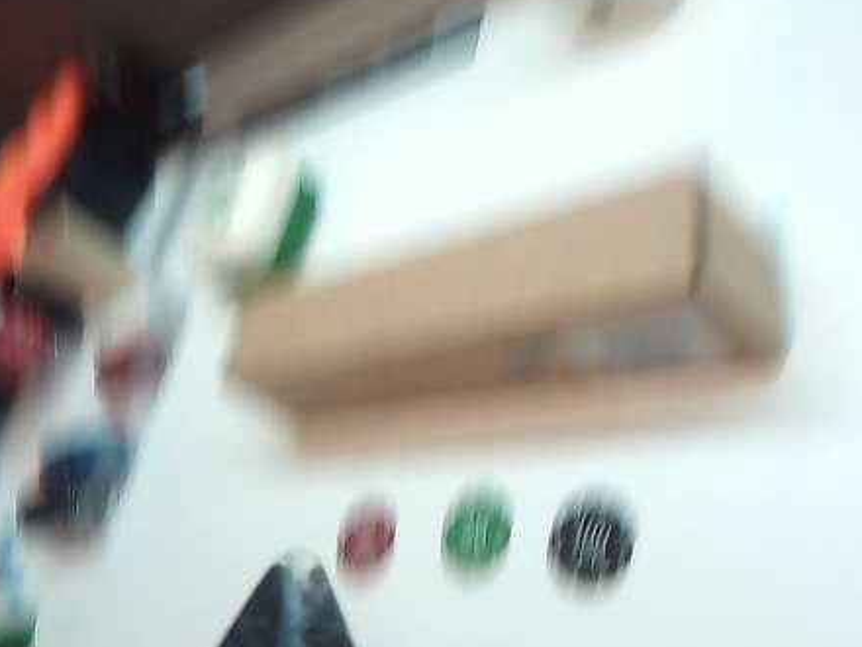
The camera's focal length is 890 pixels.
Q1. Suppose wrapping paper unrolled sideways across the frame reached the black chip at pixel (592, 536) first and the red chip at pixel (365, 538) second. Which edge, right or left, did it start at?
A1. Right

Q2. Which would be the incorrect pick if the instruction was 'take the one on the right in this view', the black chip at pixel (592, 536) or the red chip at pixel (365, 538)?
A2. The red chip

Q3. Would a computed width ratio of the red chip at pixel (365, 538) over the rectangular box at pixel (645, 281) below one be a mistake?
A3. No

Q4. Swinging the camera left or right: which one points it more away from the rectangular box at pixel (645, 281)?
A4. Left

